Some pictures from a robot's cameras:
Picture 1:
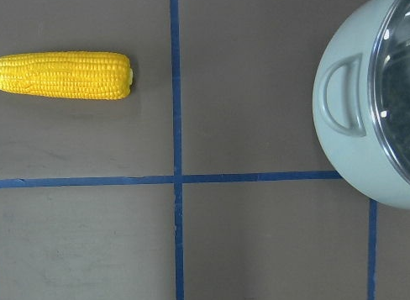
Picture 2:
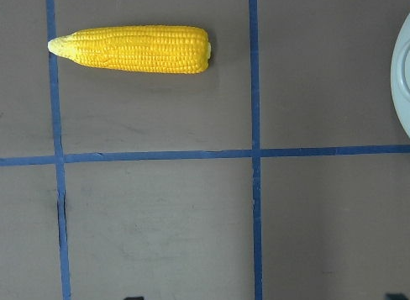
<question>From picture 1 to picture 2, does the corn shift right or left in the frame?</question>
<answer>right</answer>
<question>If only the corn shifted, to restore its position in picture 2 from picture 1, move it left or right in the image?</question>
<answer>right</answer>
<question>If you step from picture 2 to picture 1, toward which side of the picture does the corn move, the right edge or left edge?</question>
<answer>left edge</answer>
